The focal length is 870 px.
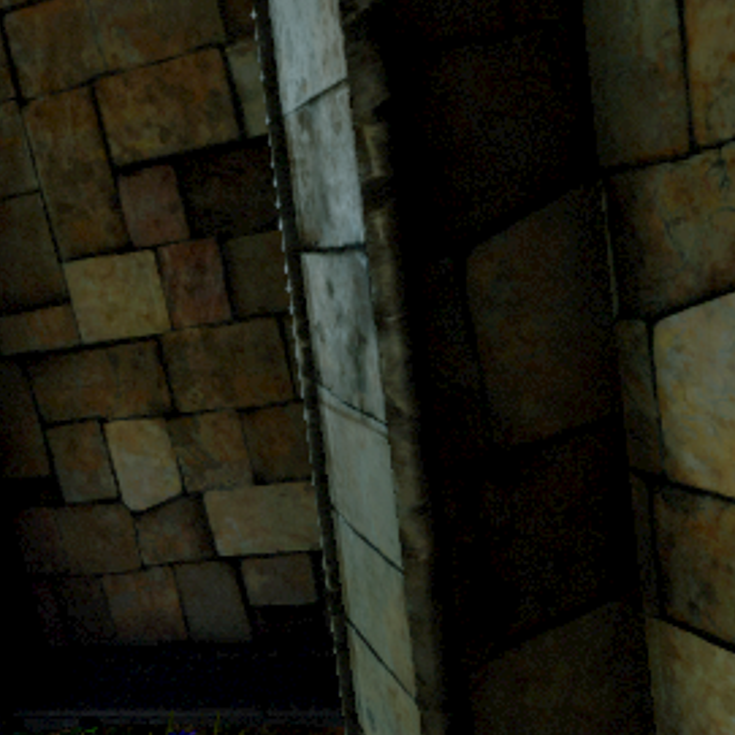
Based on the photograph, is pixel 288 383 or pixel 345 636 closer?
pixel 345 636

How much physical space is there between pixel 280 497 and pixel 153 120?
6.59 feet

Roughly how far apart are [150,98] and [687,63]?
10.8 feet

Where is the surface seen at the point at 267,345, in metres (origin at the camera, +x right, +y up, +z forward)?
(-0.47, 0.10, 4.59)

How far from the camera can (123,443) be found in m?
5.12

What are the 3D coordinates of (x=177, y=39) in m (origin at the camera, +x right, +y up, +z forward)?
(-0.87, 1.57, 4.50)

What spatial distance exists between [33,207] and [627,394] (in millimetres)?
3796

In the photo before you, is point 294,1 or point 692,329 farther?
point 294,1

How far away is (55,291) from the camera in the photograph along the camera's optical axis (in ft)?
16.8

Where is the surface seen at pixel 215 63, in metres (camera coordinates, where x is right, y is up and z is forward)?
(-0.68, 1.45, 4.43)

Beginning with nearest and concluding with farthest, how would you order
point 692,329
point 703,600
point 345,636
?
1. point 692,329
2. point 703,600
3. point 345,636

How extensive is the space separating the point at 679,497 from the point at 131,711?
12.6ft

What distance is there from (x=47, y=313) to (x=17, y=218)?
0.52 meters

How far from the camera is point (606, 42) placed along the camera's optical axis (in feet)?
6.95

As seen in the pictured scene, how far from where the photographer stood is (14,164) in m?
5.07

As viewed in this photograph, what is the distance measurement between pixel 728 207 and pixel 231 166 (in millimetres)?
3058

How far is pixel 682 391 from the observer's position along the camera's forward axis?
2.12 m

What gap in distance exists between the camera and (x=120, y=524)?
524 cm

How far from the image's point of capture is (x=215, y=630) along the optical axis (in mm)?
5091

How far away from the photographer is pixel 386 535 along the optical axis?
2.32m

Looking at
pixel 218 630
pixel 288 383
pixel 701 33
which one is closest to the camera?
pixel 701 33

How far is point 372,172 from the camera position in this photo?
6.36 ft

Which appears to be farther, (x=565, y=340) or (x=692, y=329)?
(x=565, y=340)
